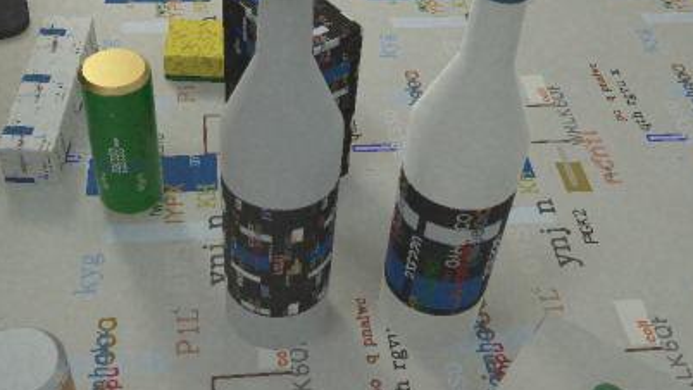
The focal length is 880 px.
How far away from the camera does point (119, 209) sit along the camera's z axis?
0.71 meters

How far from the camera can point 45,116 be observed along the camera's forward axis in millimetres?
738

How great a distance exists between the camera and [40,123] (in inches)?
28.80

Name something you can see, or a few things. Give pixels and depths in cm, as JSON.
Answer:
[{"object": "box", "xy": [47, 102], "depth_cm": 75.0}]

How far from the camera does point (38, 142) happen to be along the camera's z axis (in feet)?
2.35
